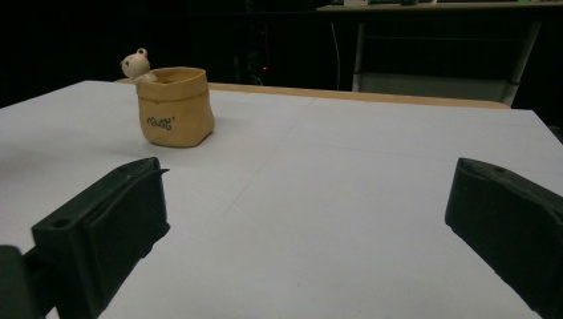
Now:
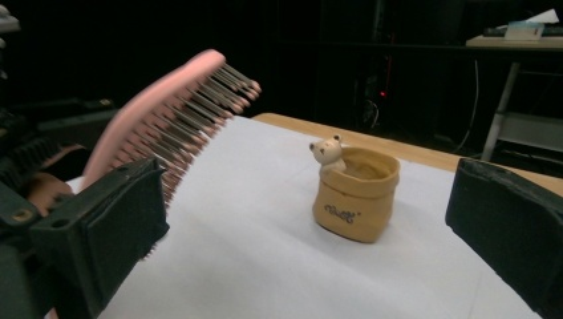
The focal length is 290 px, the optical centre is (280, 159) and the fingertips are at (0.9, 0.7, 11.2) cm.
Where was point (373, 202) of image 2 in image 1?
[182, 104]
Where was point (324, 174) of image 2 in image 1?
[138, 89]
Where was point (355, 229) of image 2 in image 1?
[175, 135]
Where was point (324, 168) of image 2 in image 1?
[135, 81]
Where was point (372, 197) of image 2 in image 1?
[179, 98]
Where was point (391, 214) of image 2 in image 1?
[213, 123]
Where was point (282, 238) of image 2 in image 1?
[111, 158]
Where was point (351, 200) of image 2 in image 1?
[163, 106]
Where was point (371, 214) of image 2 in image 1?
[184, 116]
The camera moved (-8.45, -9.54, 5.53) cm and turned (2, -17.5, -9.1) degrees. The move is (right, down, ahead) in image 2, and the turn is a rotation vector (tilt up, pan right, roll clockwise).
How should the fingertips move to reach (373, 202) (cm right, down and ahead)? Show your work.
In image 1: (182, 104)
Lens distortion: small
Corrected for the turn = (182, 104) rotated by (-2, 17.5, 9.1) degrees = (282, 110)
Parallax in y = 110 - 202 = -92 px
Pixels from centre = 110 - 159 = -49 px
Depth = (focal length * move down - pixels from centre * move ahead) / parallax = (290 * (-9.54) - (-49) * 5.53) / (-92) = (-2766.6 - (-270.97)) / (-92) = -2495.63 / (-92) = 27.1 cm
Right of the camera = (x - centre x) * depth / focal length = (373 - 280) * 27.1 / 290 = 8.7 cm
Down from the camera = (y - centre y) * depth / focal length = (202 - 159) * 27.1 / 290 = 4.0 cm
Offset = (right, down, depth) - fingertips = (8.7, 4.0, 27.1) - (0.9, 0.7, 11.2) = (7.8, 3.3, 15.9) cm
Would closing now pinch that exact spot? no
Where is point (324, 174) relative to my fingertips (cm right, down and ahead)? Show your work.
In image 1: (138, 89)
Lens distortion: small
Corrected for the turn = (138, 89) rotated by (-2, 17.5, 9.1) degrees = (247, 92)
Parallax in y = 92 - 174 = -82 px
Pixels from centre = 92 - 159 = -67 px
Depth = (focal length * move down - pixels from centre * move ahead) / parallax = (290 * (-9.54) - (-67) * 5.53) / (-82) = (-2766.6 - (-370.51)) / (-82) = -2396.09 / (-82) = 29.2 cm
Right of the camera = (x - centre x) * depth / focal length = (324 - 280) * 29.2 / 290 = 4.4 cm
Down from the camera = (y - centre y) * depth / focal length = (174 - 159) * 29.2 / 290 = 1.5 cm
Offset = (right, down, depth) - fingertips = (4.4, 1.5, 29.2) - (0.9, 0.7, 11.2) = (3.5, 0.8, 18.0) cm
Would closing now pinch that exact spot? no
